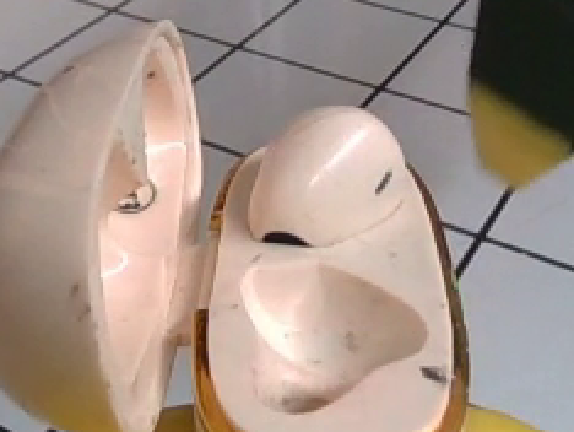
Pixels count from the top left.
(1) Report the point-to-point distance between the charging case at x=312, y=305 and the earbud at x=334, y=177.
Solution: 0.012 m
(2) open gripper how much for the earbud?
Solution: 0.015 m
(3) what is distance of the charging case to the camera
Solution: 0.084 m
